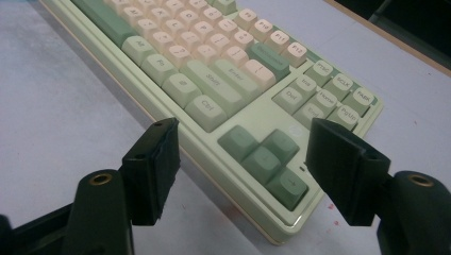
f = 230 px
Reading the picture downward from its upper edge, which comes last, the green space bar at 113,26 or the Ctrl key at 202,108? The Ctrl key.
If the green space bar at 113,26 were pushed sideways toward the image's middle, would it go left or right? Right.
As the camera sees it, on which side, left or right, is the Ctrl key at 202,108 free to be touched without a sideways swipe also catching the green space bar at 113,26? Right.
